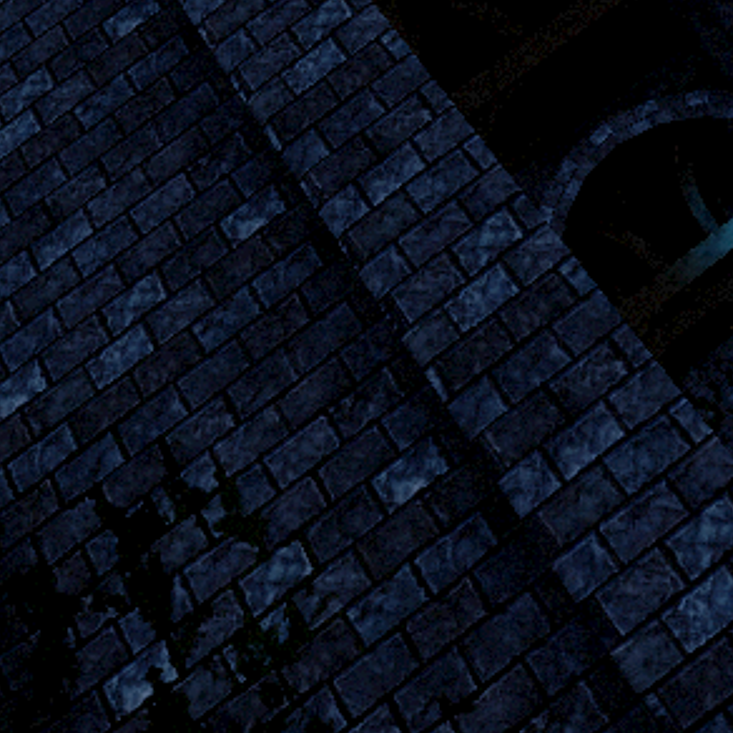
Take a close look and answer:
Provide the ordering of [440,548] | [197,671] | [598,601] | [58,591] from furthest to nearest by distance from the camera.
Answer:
1. [58,591]
2. [197,671]
3. [440,548]
4. [598,601]

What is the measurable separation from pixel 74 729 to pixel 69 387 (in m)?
1.52

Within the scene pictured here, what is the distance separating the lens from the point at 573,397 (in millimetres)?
3327

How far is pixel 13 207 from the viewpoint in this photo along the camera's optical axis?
478cm

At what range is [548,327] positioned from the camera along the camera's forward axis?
3390 millimetres

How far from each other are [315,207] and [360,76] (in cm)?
69

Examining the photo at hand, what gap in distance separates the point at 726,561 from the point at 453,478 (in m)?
1.21

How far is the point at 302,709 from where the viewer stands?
390 centimetres

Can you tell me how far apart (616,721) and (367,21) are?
10.9 feet

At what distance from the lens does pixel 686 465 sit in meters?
3.15

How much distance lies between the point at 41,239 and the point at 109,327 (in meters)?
0.70

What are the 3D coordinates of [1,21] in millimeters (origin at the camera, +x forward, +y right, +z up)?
(5010, -2209, 2137)

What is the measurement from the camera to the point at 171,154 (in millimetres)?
4478

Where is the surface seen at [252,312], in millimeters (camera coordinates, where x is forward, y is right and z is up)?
(4202, -547, 305)

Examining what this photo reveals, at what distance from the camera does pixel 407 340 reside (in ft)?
11.9

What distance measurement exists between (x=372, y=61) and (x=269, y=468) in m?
2.01

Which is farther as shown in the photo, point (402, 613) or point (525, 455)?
point (402, 613)

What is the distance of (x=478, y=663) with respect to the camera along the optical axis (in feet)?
12.0

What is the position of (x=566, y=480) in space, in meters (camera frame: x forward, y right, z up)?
(3.31, 0.82, -0.44)

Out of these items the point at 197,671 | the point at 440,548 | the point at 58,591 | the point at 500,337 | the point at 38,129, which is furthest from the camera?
the point at 38,129

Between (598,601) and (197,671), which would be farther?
(197,671)

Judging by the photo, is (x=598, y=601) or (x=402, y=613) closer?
(x=598, y=601)

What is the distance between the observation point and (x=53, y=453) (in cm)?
448
